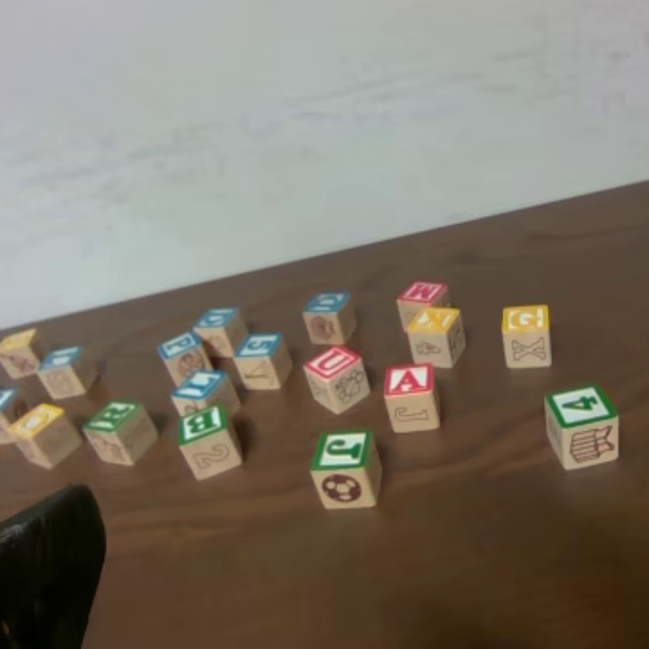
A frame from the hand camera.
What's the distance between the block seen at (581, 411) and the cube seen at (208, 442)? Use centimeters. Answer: approx. 21.7cm
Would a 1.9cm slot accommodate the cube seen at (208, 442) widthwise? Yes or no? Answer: no
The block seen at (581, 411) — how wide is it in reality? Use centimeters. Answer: approx. 3.5cm
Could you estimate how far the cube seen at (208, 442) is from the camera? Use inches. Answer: approx. 13.9in
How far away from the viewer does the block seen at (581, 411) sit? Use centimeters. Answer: approx. 30.5cm
